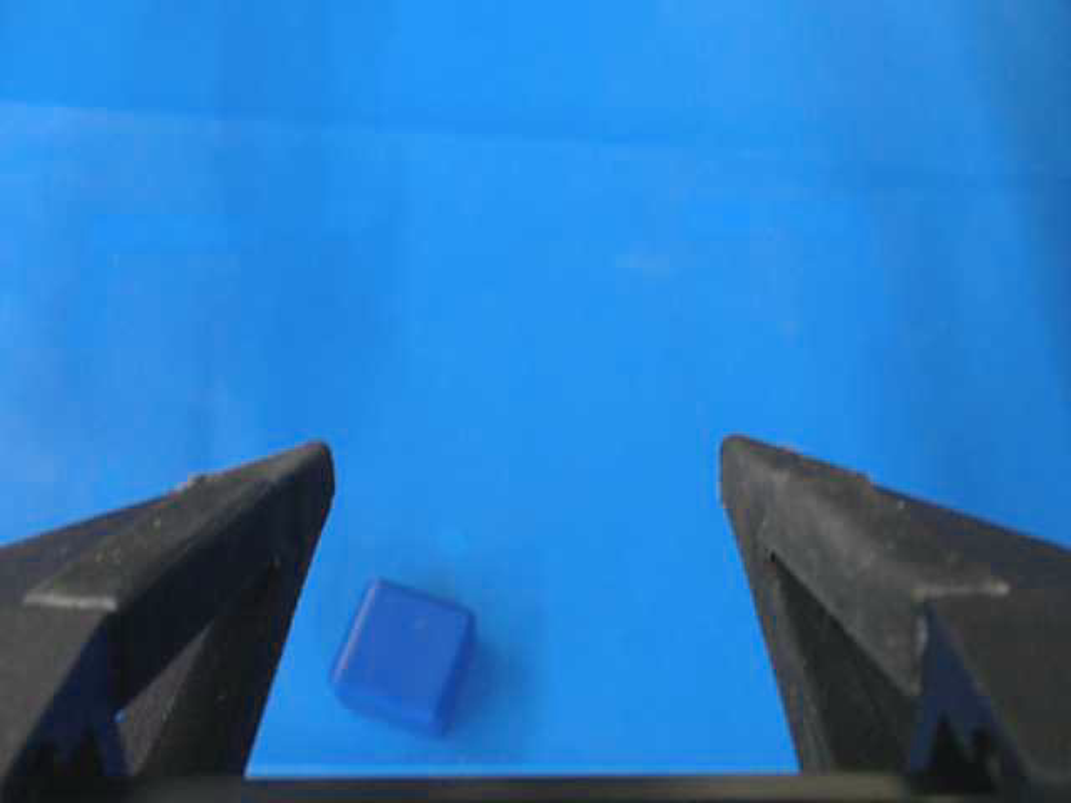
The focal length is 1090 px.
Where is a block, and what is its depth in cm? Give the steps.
Pixel: (402, 656)
Edge pixels: (384, 721), (429, 593)
Apparent size = sqrt((429 - 384)^2 + (721 - 593)^2) = 136 px
Physical size ≈ 4.6 cm
Depth = focal length * physical size / apparent size = 1090 * 4.6 / 136 = 36.9 cm
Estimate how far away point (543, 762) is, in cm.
39.1
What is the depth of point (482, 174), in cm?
50.2
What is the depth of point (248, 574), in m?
0.125
